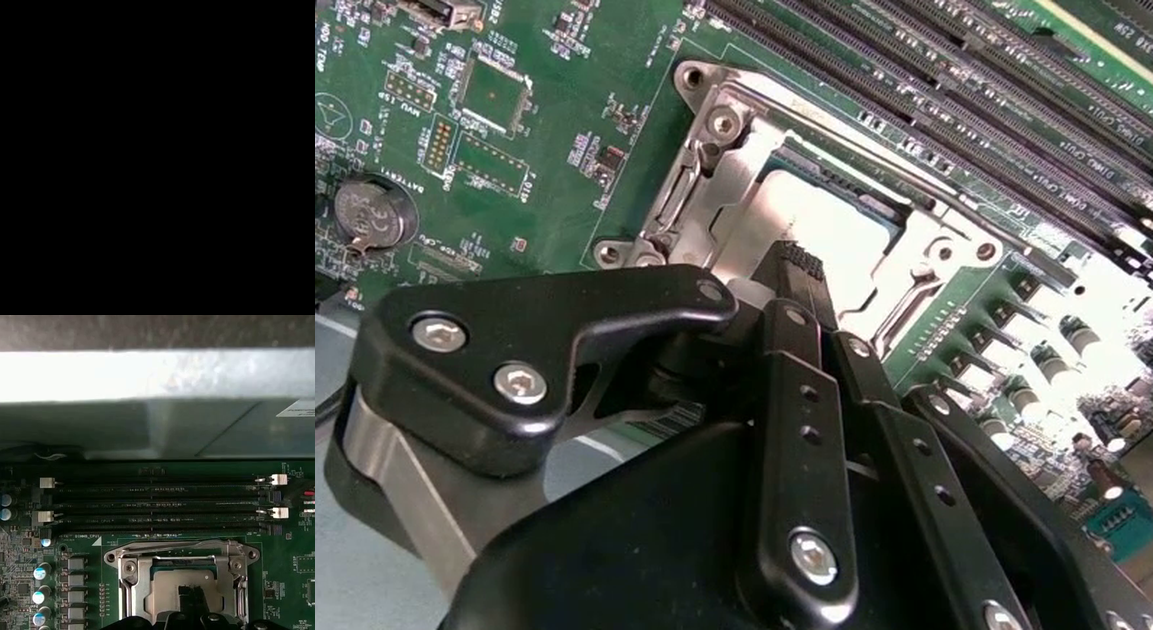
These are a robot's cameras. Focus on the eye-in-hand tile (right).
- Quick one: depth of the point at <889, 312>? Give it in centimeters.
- 16.8 cm
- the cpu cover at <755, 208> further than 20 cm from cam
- No
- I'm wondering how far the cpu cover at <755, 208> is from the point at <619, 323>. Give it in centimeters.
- 7.0 cm
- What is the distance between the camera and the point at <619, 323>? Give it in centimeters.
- 9.6 cm
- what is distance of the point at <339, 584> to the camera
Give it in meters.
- 0.130 m
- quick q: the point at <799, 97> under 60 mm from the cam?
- No
